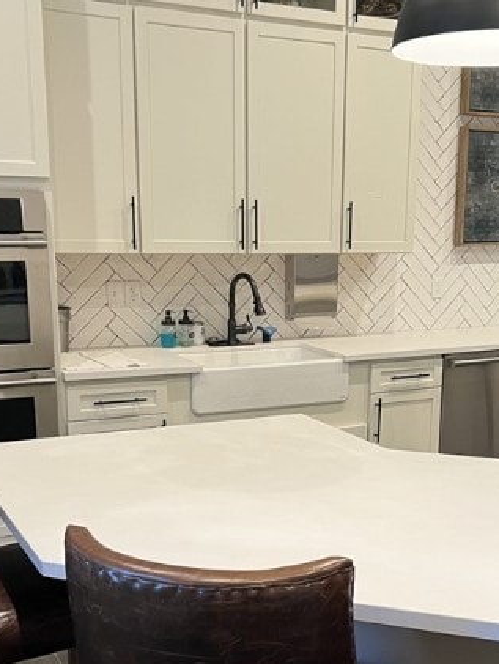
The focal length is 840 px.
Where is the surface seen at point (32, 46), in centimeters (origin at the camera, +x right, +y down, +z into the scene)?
(-78, -102, 324)

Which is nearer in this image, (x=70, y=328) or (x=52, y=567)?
(x=52, y=567)

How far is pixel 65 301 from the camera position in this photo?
13.0ft

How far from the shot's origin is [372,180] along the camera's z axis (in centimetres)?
415

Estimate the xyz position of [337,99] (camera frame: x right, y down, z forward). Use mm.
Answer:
(411, -1056, 4006)

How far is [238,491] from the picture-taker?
1799 mm

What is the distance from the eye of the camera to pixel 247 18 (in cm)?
379

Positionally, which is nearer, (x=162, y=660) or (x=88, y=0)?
(x=162, y=660)

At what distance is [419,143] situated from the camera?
14.9 ft

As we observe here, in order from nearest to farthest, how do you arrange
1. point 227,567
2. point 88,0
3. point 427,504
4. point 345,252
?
1. point 227,567
2. point 427,504
3. point 88,0
4. point 345,252

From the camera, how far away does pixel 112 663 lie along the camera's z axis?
1.14 m

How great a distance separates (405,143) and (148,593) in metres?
3.50

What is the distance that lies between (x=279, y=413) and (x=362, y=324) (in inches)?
44.0

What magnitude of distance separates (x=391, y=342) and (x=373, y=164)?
87 centimetres

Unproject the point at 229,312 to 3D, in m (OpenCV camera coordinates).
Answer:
(-0.10, -0.09, 4.21)

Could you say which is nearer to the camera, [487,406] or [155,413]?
[155,413]

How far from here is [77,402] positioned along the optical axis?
11.2 feet

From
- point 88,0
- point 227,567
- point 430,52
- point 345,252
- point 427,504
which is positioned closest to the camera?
point 227,567

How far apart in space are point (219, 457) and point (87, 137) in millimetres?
1914

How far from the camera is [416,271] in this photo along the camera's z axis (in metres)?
4.80

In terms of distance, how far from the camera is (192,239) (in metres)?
3.78

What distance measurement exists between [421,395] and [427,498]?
2.36 m

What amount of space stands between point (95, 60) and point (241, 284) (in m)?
1.27
